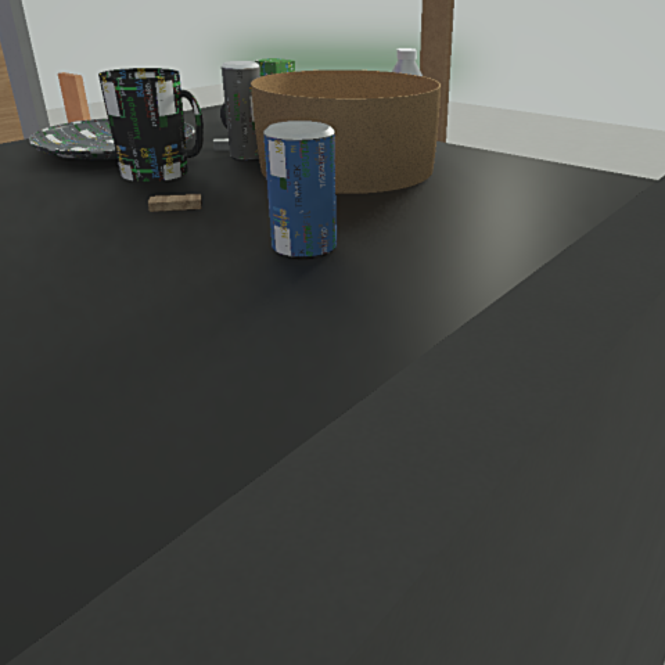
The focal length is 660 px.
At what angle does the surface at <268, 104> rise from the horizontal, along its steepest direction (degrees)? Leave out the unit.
89
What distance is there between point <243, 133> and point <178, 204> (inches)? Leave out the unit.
9.0
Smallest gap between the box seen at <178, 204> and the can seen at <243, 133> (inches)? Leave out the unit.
7.7
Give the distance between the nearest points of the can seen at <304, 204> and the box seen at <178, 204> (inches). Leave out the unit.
5.8
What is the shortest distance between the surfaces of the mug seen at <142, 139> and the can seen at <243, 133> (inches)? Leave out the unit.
2.6
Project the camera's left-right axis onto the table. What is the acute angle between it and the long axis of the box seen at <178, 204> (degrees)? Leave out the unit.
8
